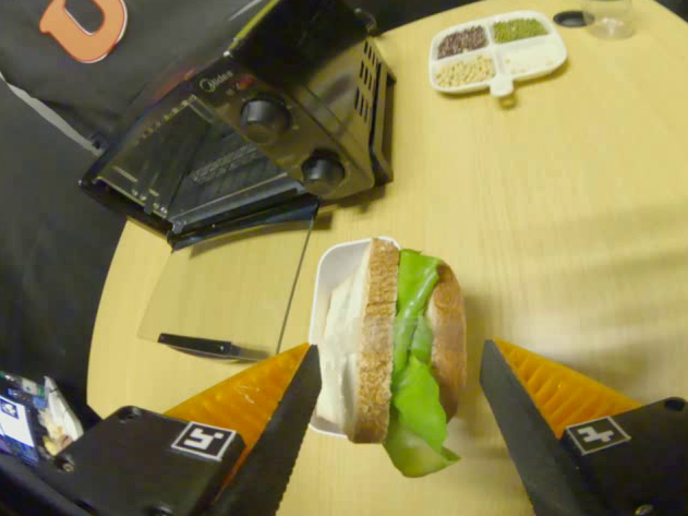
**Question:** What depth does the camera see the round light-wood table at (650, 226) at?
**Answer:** 15.7 centimeters

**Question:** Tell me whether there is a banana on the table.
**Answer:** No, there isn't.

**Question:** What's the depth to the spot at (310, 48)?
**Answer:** 23.1 centimeters

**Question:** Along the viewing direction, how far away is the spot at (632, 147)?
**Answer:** 17.6 centimeters

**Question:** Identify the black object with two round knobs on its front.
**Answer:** It is a countertop oven.

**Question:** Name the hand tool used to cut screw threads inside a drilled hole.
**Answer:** A tap.

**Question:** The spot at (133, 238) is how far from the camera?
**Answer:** 68.7 centimeters

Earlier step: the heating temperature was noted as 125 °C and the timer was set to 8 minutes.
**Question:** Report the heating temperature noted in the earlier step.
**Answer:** The heating temperature was noted as 125 °C.

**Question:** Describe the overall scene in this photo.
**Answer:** A gripper with orange pads is positioned around a sandwich with green lettuce on a light wooden table. A black Midea countertop oven stands nearby with its glass door open. Farther back there is a white divided dish holding what look like beans or grains.

